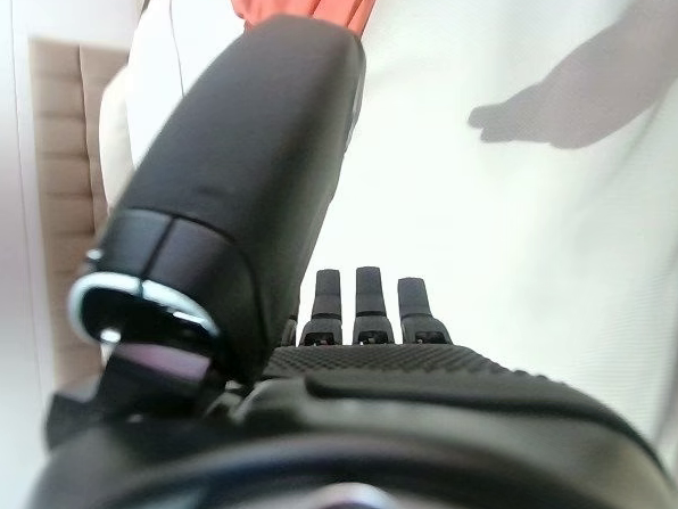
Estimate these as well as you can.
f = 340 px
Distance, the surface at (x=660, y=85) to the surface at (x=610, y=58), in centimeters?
4.5 cm
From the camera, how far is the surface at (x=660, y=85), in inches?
11.3 in
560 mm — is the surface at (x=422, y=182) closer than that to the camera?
yes
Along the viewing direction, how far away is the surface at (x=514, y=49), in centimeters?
30.5 cm
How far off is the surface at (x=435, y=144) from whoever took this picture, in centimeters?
33.9 cm
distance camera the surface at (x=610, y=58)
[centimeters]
28.7 cm
